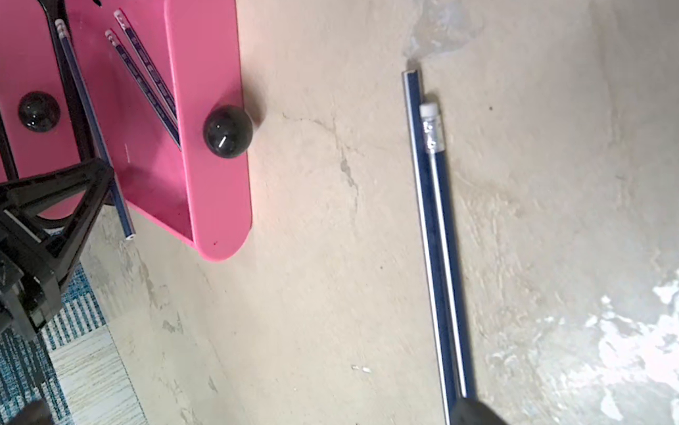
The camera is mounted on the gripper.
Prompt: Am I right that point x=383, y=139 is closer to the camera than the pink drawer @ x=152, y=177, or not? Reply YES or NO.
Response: YES.

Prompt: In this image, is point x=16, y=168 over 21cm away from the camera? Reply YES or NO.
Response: YES.

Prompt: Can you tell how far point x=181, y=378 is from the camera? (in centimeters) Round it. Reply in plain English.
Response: Point x=181, y=378 sits 55cm from the camera.

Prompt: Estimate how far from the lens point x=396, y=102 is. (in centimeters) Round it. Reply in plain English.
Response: In this image, the depth of point x=396, y=102 is roughly 21cm.

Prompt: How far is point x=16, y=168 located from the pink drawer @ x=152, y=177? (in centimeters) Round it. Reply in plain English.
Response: Measured in 3D, the distance from point x=16, y=168 to the pink drawer @ x=152, y=177 is 11cm.

